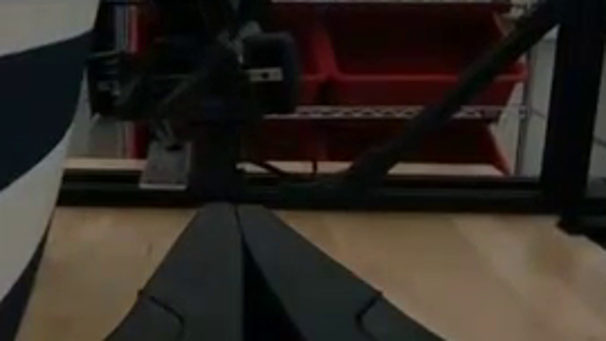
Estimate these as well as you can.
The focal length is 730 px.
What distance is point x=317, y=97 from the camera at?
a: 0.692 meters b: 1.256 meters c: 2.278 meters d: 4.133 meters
c
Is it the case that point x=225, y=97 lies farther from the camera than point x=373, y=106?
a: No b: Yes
a
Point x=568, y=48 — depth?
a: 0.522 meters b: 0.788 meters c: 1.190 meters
b
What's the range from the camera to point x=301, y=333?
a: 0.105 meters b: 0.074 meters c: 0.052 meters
b
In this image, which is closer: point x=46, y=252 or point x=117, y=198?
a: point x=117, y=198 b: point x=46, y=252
b
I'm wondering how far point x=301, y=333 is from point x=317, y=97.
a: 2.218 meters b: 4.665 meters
a
